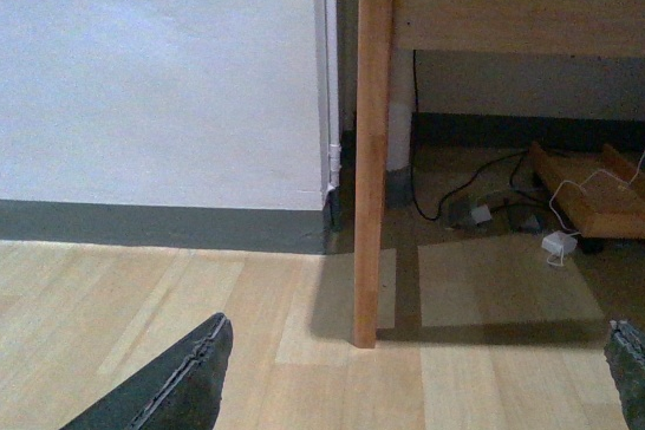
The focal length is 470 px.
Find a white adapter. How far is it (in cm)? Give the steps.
Location: (559, 243)
Edges: (544, 237), (572, 250)
Span in the image = sqrt((572 - 544)^2 + (250 - 237)^2) = 31 px
Real span ≈ 6.8 cm
Distance from the camera = focal length * real span / span in the image = 470 * 6.8 / 31 = 103.1 cm
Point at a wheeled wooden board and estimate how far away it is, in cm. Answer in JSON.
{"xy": [608, 208], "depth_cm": 108.8}
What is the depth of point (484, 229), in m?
1.173
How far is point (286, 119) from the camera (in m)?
0.916
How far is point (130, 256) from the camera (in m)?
1.011
